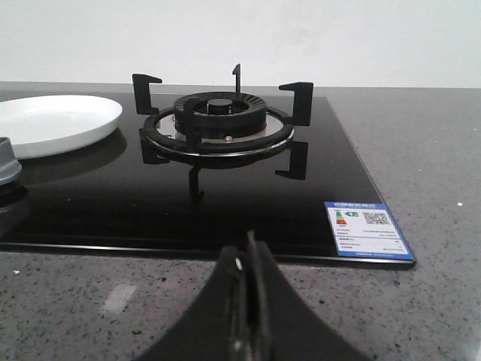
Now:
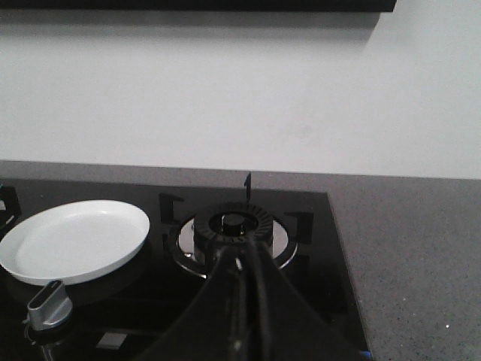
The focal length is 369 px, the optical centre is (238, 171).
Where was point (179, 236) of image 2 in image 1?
[158, 124]
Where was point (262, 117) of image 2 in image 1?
[253, 20]
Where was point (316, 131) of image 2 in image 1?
[313, 36]
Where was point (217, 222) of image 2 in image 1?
[201, 107]
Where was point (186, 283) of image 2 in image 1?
[164, 158]
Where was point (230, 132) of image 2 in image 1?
[217, 40]
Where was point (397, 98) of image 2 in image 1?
out of view
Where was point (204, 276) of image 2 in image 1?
[186, 154]
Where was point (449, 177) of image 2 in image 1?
[458, 87]
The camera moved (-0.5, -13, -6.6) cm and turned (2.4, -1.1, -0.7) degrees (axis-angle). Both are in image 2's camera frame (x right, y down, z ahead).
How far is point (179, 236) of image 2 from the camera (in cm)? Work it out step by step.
Match in image 1: (158, 124)
Lens distortion: small
Without the rotation = (158, 124) rotated by (-2.4, 1.1, 0.7) degrees = (166, 139)
Parallax in y = 139 - 236 = -97 px
Pixels from centre = 139 - 171 = -32 px
Depth = (focal length × move down - pixels from centre × move ahead) / parallax = (369 × (-13) - (-32) × (-6.6)) / (-97) = (-4797 - 211.2) / (-97) = -5008.2 / (-97) = 51.6 cm
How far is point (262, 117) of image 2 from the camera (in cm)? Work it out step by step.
Match in image 1: (253, 20)
Lens distortion: small
Without the rotation = (253, 20) rotated by (-2.4, 1.1, 0.7) degrees = (262, 38)
Parallax in y = 38 - 117 = -79 px
Pixels from centre = 38 - 171 = -133 px
Depth = (focal length × move down - pixels from centre × move ahead) / parallax = (369 × (-13) - (-133) × (-6.6)) / (-79) = (-4797 - 877.8) / (-79) = -5674.8 / (-79) = 71.8 cm
